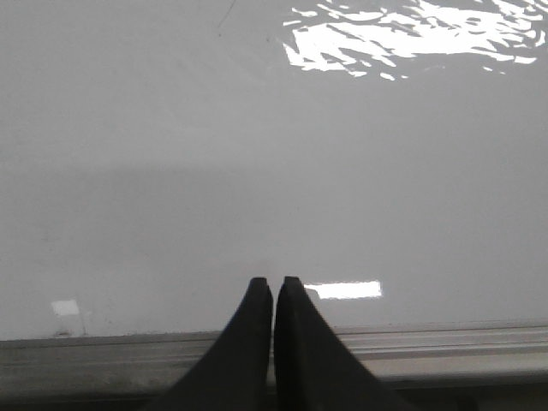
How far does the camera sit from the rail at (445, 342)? Roughly 6.0 inches from the viewpoint.
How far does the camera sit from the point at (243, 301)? Roughly 3.8 inches from the viewpoint.
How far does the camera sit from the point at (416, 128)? Roughly 6.4 inches from the viewpoint.
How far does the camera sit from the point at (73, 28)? Roughly 6.8 inches from the viewpoint.
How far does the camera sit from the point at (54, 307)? Roughly 6.3 inches from the viewpoint.
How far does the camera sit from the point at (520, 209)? Roughly 6.1 inches from the viewpoint.
